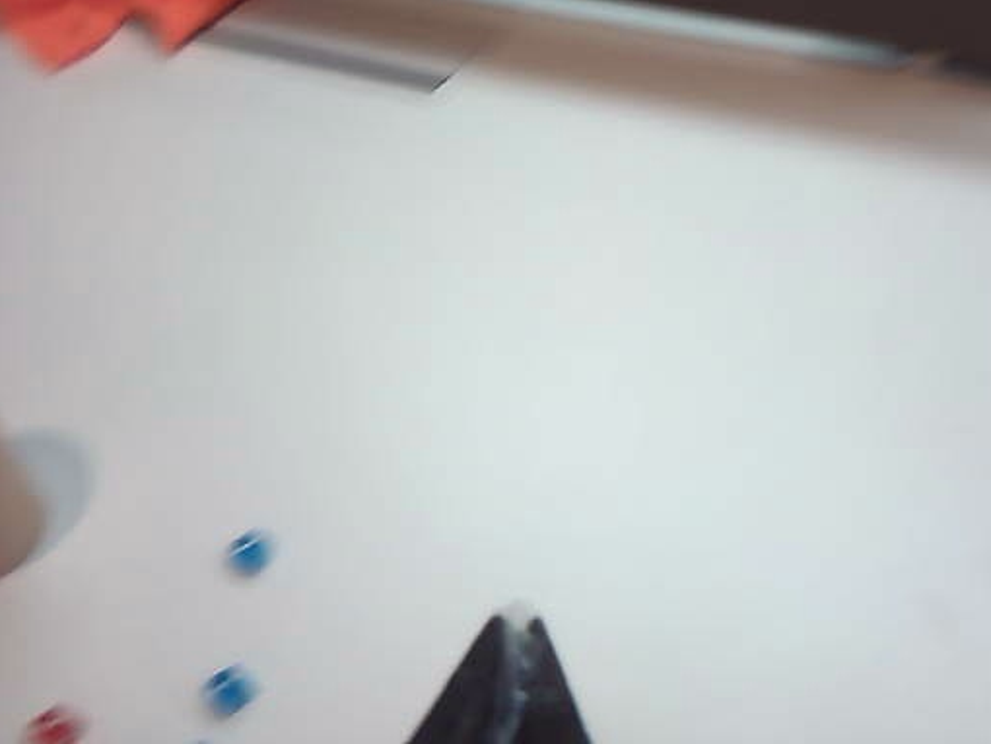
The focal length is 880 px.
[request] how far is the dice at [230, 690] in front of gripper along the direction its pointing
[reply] 13.8 centimeters.
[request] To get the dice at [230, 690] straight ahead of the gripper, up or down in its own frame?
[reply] Down.
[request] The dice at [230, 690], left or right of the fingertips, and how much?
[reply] Left by 13.2 centimeters.
